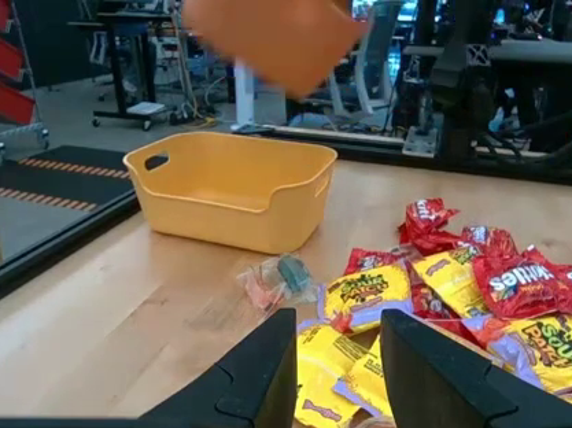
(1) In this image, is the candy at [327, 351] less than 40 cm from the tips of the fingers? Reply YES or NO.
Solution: YES
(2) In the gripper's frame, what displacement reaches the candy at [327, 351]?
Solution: right 0.4 cm, down 10.9 cm, forward 16.1 cm
